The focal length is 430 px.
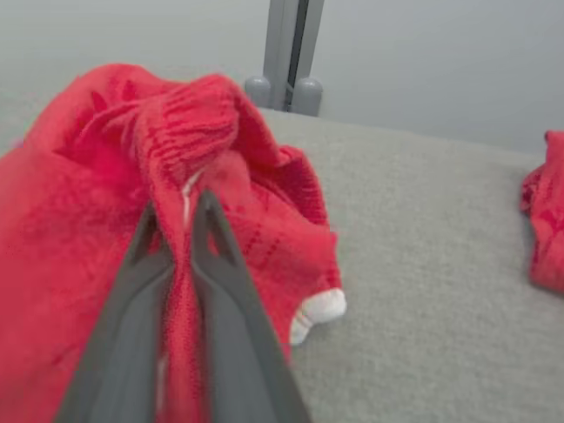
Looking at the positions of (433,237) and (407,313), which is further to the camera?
(433,237)

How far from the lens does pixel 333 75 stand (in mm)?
577

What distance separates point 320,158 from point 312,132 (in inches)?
1.52

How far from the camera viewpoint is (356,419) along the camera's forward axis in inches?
6.41

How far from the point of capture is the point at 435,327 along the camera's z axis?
196 millimetres

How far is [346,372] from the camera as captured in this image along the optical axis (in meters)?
0.174

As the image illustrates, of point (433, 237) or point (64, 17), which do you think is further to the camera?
point (64, 17)

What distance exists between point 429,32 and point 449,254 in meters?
0.385

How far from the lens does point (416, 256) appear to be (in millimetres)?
224

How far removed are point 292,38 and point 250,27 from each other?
5.7 cm

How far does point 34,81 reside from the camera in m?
0.321

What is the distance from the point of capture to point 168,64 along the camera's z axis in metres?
0.582

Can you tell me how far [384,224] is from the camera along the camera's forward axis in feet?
0.778

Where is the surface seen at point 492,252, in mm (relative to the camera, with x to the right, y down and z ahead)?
(101, 19, 234)

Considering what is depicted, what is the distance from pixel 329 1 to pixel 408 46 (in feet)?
0.362

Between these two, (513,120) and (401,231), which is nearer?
(401,231)

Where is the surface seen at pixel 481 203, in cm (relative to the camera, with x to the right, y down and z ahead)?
(10.9, -0.6, 26.4)
